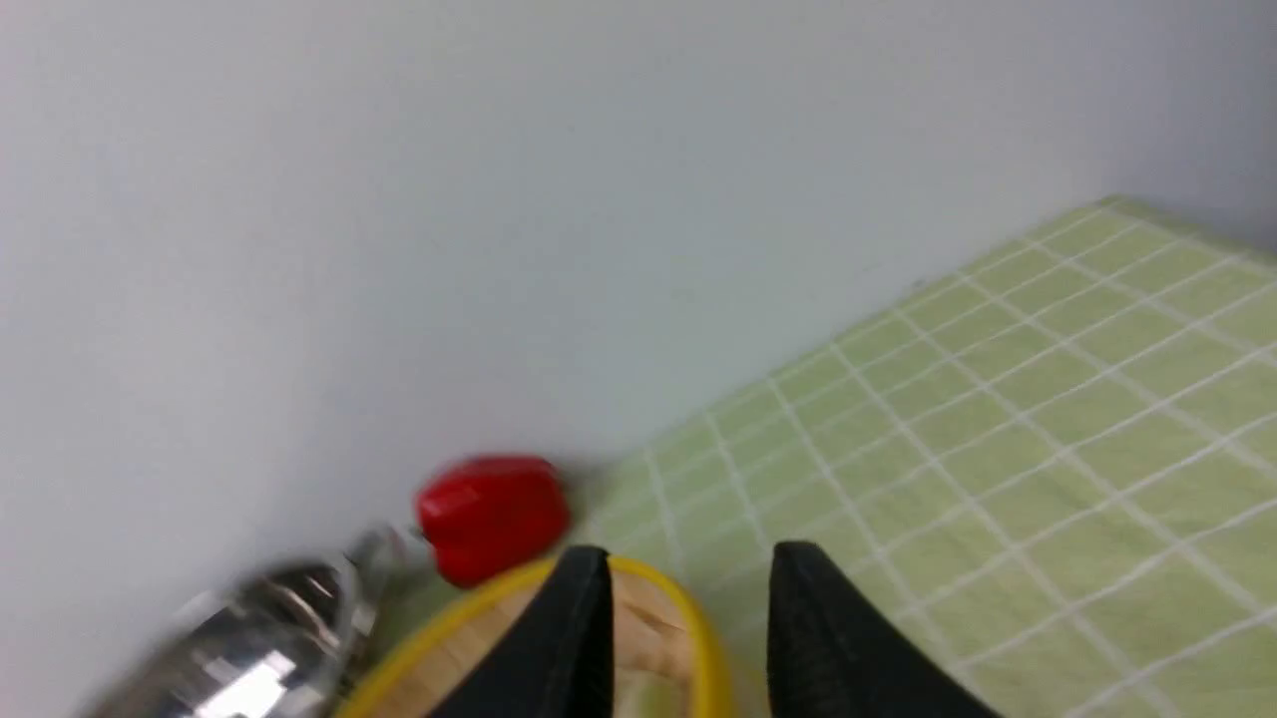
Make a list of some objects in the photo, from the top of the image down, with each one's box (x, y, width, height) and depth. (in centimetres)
- red bell pepper: [416, 456, 154, 131]; 55.5 cm
- shiny metal pot: [88, 528, 316, 190]; 56.9 cm

